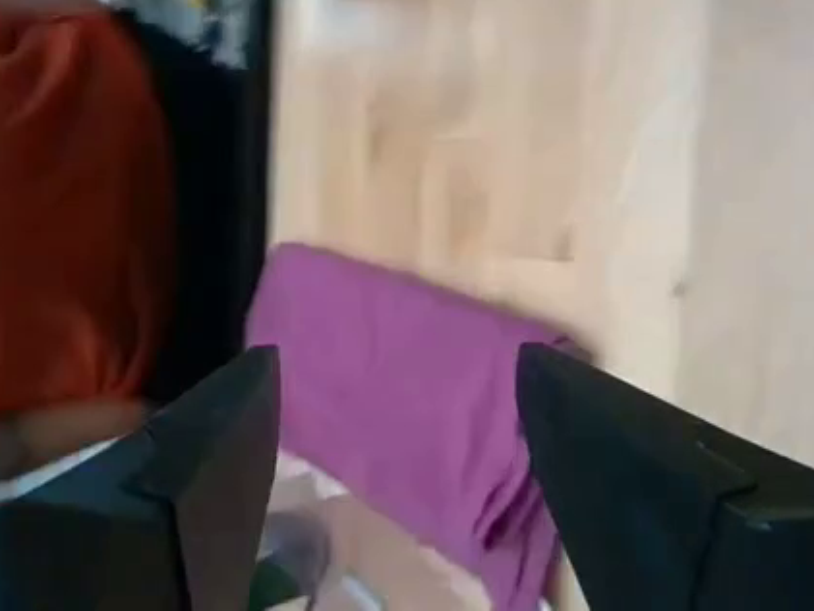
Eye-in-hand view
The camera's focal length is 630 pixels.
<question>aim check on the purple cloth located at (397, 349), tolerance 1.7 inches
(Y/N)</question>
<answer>N</answer>
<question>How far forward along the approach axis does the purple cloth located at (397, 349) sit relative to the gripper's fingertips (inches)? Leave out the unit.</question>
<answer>8.0</answer>
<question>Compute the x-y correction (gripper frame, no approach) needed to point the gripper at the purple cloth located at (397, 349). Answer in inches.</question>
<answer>right: 0.9 and down: 3.9</answer>
